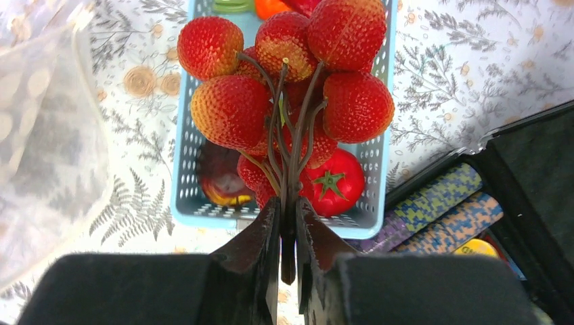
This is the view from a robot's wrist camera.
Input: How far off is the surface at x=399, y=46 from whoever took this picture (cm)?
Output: 38.4 centimetres.
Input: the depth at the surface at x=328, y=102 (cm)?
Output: About 14.6 centimetres.
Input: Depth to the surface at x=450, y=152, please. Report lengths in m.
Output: 0.359 metres or so.
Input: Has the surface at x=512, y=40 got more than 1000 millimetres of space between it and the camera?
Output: No
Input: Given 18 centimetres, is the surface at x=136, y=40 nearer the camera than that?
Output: No
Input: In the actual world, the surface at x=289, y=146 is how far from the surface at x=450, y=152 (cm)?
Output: Looks like 28.7 centimetres.
